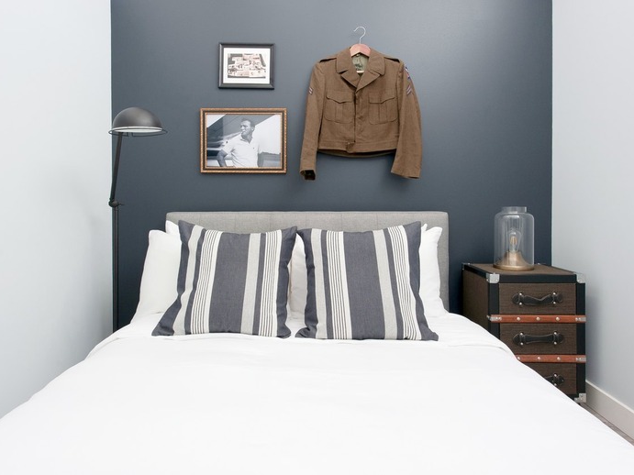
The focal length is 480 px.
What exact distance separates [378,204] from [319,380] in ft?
5.17

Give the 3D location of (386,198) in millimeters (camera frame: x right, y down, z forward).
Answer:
(399, -224, 2769)

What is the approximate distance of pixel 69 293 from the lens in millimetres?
2309

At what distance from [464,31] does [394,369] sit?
6.96 feet

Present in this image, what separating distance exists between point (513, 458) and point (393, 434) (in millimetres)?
228

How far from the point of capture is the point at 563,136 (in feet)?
8.84

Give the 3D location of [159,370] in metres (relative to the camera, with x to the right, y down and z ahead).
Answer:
(-0.46, 0.39, 1.40)

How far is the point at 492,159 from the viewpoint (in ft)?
9.12

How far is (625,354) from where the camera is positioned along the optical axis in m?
2.24

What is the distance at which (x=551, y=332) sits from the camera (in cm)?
233

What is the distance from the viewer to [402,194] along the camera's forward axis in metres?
2.77

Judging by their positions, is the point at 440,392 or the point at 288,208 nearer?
the point at 440,392

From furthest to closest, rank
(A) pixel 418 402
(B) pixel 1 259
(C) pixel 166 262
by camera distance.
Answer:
(C) pixel 166 262
(B) pixel 1 259
(A) pixel 418 402

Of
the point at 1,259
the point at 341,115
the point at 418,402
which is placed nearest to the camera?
the point at 418,402

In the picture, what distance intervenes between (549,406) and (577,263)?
1661 mm

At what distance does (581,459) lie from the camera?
91 centimetres

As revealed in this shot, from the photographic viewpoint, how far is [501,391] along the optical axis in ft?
4.14

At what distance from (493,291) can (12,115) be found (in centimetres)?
221

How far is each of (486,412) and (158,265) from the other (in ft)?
5.27

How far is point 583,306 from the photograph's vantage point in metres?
2.32

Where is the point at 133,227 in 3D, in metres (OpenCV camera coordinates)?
(-1.05, -0.06, 2.73)

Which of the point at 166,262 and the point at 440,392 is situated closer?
the point at 440,392

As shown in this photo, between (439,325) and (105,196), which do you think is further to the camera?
(105,196)
